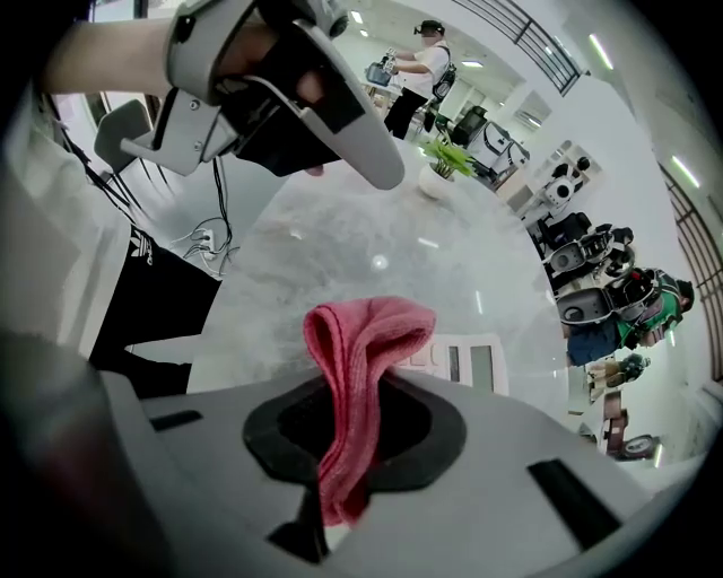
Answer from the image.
(1) Which one is closer up, point (398,252) or point (242,321)? Reply in plain English.
Solution: Point (242,321) is in front.
(2) Depth reading at point (472,244)? Roughly is fine. Reply in plain English.
Solution: That's 25 centimetres.
(3) Give me the range from the camera to point (340,134). Roughly is fine. Reply in plain English.
Solution: That's 7 centimetres.
